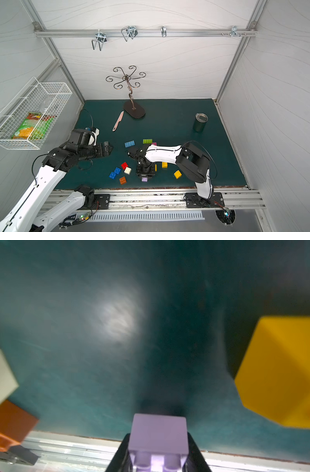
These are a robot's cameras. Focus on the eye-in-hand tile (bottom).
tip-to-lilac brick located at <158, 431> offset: Right by 2 mm, up by 20 mm, back by 8 mm
